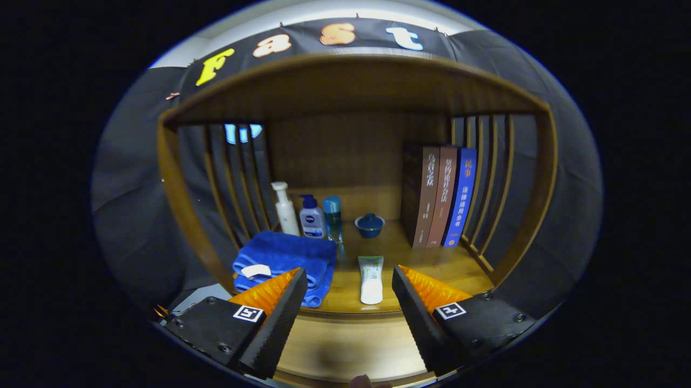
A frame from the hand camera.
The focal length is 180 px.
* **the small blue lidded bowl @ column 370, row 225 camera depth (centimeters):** 42
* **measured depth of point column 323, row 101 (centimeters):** 27
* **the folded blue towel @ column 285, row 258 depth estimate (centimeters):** 29
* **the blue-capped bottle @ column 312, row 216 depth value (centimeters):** 42
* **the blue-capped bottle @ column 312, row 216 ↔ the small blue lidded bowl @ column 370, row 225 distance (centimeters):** 14
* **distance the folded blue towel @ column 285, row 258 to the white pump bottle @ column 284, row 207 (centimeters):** 15
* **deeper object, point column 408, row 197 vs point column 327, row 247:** point column 408, row 197
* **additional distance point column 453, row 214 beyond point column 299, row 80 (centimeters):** 19
